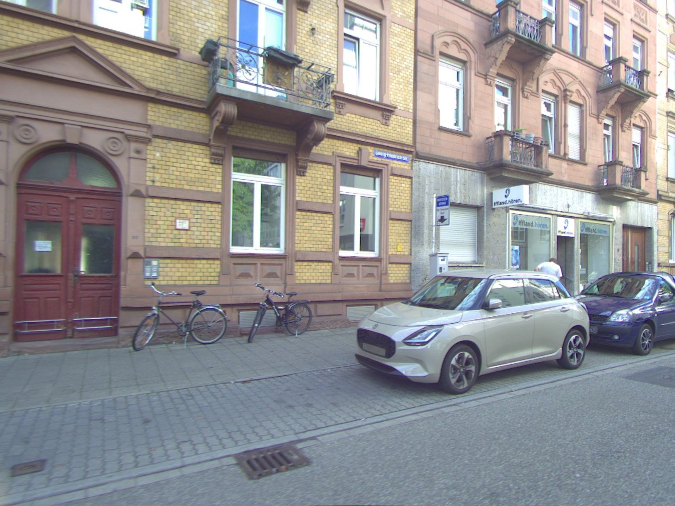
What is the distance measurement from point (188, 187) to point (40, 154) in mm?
2327

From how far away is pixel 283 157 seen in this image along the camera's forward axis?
912cm

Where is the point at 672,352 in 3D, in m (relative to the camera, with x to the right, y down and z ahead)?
(6.00, 1.71, 7.14)

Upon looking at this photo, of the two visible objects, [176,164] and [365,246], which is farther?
[365,246]

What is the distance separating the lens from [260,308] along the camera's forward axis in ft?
26.4

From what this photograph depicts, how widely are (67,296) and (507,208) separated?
451 inches

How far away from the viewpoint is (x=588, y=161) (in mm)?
14886

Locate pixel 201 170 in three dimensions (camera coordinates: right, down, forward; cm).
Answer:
(-265, -155, 824)

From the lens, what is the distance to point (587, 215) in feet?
48.2

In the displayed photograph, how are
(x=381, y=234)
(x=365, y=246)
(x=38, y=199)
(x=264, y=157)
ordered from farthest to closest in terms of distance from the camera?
1. (x=365, y=246)
2. (x=381, y=234)
3. (x=264, y=157)
4. (x=38, y=199)

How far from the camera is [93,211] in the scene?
7.60m

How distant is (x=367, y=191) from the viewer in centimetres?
1028

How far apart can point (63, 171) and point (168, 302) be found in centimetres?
277

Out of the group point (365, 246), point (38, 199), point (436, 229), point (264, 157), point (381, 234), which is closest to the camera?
point (38, 199)

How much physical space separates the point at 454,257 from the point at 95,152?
8.88 meters

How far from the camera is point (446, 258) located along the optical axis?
456 inches

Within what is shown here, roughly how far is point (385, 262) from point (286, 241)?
105 inches

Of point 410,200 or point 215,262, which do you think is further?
point 410,200

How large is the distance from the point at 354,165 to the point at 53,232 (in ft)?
20.2

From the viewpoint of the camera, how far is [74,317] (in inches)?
294

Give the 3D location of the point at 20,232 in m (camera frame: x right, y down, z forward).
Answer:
(-5.20, -0.32, 7.12)

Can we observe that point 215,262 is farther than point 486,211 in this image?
No

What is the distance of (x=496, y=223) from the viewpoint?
40.3ft
